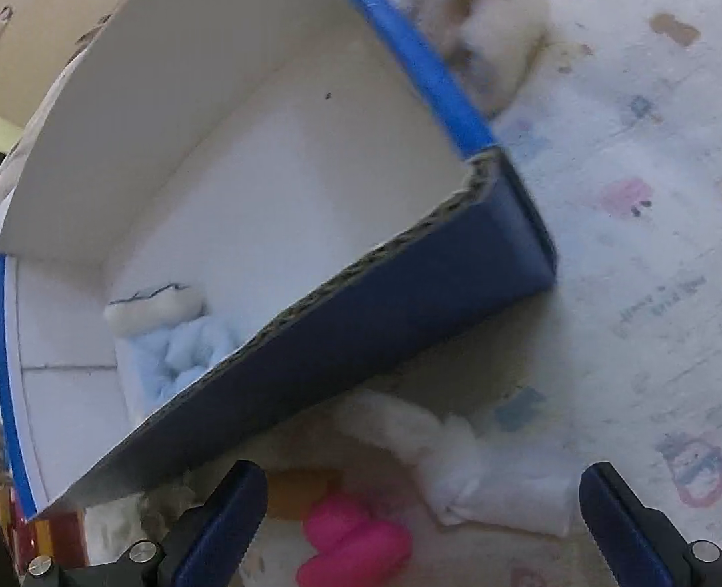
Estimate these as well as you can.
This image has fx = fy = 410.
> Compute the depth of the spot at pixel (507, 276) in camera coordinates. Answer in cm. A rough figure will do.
10 centimetres
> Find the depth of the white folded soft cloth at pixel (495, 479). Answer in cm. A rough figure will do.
12 centimetres
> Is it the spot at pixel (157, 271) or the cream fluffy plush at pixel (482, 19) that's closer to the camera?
the cream fluffy plush at pixel (482, 19)
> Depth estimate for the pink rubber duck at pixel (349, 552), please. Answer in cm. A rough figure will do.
12 centimetres
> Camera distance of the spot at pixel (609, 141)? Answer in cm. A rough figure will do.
15 centimetres
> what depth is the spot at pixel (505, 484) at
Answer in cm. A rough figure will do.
12 centimetres
